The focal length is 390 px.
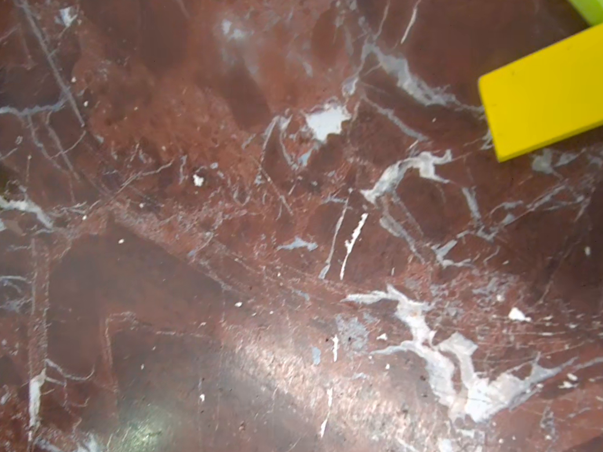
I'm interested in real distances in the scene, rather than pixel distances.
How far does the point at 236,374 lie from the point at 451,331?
0.120 metres

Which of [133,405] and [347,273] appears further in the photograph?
[133,405]

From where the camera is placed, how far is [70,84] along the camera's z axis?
0.264m

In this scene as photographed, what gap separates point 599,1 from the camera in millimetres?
128

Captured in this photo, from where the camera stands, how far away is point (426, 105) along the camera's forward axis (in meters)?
0.169

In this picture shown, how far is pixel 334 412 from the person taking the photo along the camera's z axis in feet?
0.629

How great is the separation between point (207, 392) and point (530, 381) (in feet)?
0.563

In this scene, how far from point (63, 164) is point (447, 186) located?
231mm

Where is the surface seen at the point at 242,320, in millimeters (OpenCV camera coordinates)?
(-30, 49, 215)

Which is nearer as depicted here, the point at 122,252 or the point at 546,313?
the point at 546,313

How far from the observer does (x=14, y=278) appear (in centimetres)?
29.6

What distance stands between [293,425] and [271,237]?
0.094 m

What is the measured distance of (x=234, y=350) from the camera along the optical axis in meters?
0.218

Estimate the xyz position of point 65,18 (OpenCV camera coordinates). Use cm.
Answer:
(-13.2, -11.0, 26.4)

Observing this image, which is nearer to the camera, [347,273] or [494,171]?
[494,171]

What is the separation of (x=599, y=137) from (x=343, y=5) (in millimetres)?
121

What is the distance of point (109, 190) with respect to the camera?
0.254 meters

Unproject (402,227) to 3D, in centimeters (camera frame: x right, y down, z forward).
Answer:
(4.7, 0.1, 17.5)

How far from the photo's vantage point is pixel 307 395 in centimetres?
19.9

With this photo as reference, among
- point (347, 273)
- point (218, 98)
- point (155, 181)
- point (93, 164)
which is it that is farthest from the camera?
point (93, 164)

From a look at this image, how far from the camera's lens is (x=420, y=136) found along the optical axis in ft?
0.560

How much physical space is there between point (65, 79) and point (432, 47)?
8.49 inches

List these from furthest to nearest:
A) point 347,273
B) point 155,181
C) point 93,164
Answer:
point 93,164 → point 155,181 → point 347,273
